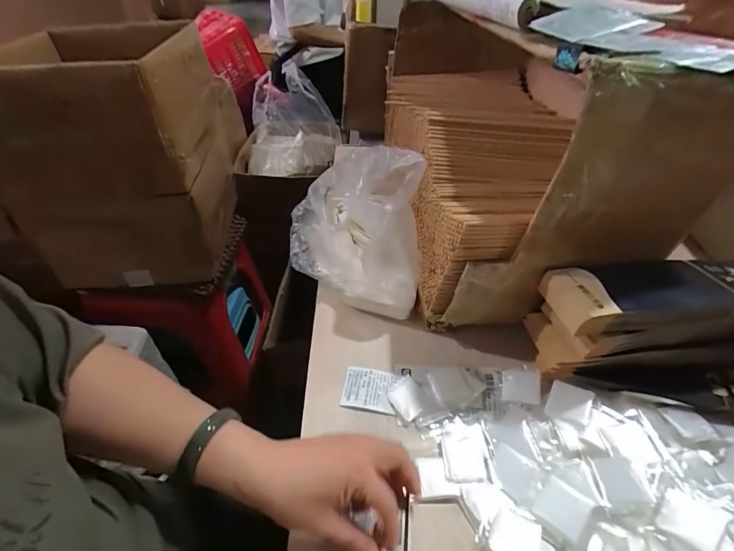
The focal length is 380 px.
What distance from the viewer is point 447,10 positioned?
0.671 metres

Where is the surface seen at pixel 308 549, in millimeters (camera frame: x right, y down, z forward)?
(-51, 239, 328)

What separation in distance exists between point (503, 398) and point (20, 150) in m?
0.792

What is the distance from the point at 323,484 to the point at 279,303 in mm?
685

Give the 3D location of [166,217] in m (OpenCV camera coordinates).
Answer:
(-0.352, -0.101, 0.659)

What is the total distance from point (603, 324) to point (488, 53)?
59.0cm

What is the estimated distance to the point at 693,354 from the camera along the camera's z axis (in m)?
0.411

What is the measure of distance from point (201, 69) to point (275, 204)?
36.4 cm

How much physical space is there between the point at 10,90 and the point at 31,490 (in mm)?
618

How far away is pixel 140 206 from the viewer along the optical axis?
0.647 meters

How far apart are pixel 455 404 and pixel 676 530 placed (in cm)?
19.9

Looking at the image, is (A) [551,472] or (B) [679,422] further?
(B) [679,422]

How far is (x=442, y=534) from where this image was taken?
1.102 feet

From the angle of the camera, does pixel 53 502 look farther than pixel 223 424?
No

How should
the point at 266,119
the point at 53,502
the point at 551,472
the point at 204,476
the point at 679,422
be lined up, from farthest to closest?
1. the point at 266,119
2. the point at 679,422
3. the point at 551,472
4. the point at 204,476
5. the point at 53,502

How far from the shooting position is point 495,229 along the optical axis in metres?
0.388

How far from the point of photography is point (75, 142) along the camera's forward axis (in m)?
0.583

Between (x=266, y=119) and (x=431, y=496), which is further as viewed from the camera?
(x=266, y=119)

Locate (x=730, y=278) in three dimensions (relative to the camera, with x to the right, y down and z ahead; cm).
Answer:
(38.1, 0.3, 39.5)

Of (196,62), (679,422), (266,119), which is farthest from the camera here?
(266,119)

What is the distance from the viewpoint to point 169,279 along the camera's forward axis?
0.734 meters

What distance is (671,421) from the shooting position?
39.4 centimetres

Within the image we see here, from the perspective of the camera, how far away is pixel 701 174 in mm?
342
